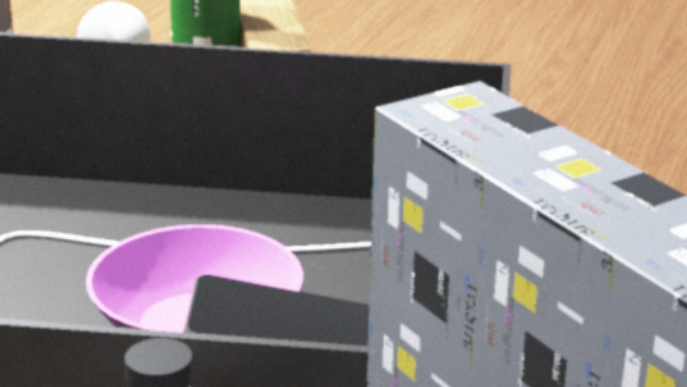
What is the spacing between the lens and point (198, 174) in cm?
117.7

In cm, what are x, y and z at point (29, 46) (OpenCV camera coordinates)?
(-23.6, -11.0, 114.5)

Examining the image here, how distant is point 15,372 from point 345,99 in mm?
415

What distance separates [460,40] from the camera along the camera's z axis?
1486 millimetres

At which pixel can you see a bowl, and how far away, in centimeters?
(171, 267), 103.4 centimeters

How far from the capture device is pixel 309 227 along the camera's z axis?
3.697 feet

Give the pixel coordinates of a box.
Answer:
(565, 377)

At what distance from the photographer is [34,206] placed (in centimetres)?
114.9

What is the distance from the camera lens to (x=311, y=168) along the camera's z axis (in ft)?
3.818

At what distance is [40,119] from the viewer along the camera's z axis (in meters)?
1.172

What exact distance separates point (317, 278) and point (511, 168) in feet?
1.543

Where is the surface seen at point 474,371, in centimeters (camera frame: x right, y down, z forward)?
(5.6, 7.5, 63.8)

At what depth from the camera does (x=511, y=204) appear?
588mm

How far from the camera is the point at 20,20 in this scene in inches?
59.44
